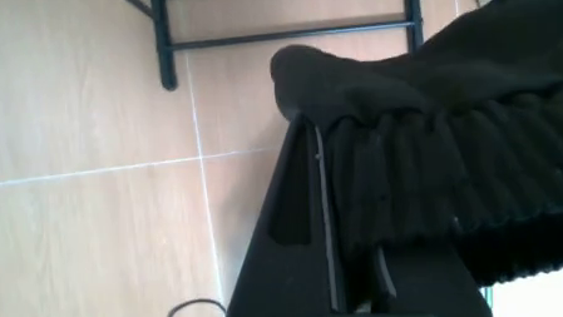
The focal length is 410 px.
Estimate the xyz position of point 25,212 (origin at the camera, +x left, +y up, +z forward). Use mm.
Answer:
(763, -160, 1262)

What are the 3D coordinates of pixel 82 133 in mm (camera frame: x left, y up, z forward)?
(592, 76, 1241)

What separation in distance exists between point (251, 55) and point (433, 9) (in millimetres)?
569

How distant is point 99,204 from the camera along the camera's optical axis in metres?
1.260

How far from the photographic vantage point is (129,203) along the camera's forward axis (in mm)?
1260

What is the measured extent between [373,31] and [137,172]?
825 mm

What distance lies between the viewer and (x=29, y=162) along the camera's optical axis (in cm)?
124.9

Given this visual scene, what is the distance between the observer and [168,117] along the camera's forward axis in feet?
4.059

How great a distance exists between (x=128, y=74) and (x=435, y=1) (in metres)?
0.948

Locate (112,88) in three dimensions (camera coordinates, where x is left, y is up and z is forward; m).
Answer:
(0.501, 0.210, 1.229)

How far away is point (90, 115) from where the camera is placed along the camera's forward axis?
1236 millimetres

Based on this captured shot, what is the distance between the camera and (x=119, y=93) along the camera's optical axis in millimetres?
1230

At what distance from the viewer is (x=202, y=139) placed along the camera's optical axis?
124.4 centimetres

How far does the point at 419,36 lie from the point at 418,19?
0.052 metres

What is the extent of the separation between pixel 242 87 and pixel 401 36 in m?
0.504

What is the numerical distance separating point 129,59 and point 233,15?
0.335 meters

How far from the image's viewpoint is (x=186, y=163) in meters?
1.250

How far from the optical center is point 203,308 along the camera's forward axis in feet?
4.221
